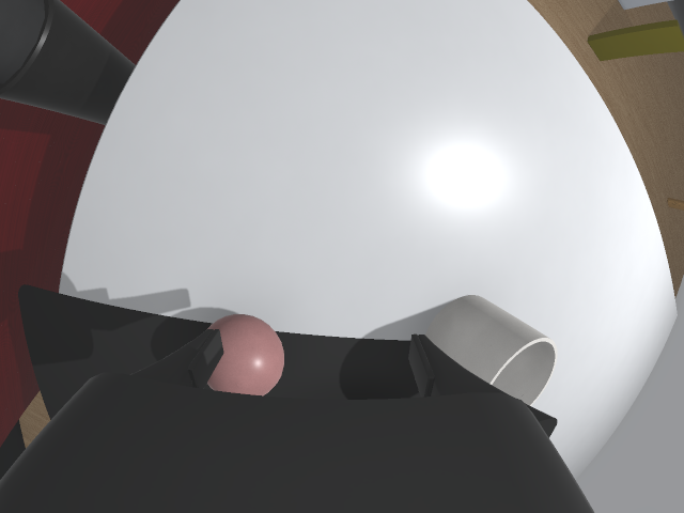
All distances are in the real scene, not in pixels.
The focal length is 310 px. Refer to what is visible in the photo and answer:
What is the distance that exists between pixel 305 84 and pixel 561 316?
0.375 m

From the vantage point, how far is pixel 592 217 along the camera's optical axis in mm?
285

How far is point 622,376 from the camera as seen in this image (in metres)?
0.482

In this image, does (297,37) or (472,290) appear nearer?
(297,37)

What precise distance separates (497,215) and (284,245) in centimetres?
17.9

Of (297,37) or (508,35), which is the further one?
(508,35)

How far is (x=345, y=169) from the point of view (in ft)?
0.651

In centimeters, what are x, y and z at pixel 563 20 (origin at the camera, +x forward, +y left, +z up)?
(88.8, -106.8, 113.5)

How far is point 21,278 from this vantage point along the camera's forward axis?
1.058ft

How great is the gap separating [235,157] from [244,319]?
10.0 centimetres

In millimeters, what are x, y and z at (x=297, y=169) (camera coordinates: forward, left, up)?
(191, 28, 56)

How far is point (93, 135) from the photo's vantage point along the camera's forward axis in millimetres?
409

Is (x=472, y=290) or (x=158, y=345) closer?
(x=158, y=345)

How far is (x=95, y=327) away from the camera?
0.580 feet

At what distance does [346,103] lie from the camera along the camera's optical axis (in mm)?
187

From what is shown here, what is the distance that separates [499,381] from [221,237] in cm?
25.8

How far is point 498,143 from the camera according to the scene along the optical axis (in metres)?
0.224

